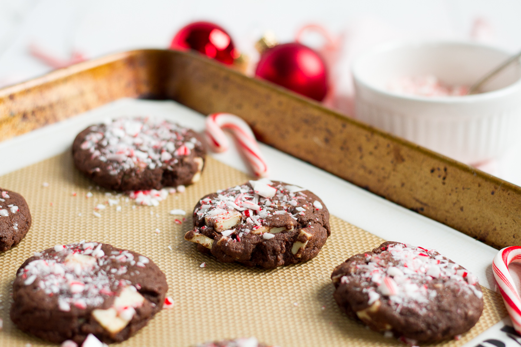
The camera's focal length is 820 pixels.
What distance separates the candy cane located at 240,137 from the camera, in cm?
45.7 centimetres

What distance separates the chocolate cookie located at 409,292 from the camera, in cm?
32.8 centimetres

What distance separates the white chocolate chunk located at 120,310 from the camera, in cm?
32.3 centimetres

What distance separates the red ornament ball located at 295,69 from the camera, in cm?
51.4 centimetres

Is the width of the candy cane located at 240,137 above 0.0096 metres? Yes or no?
yes

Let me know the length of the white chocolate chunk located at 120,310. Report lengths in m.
0.019 metres

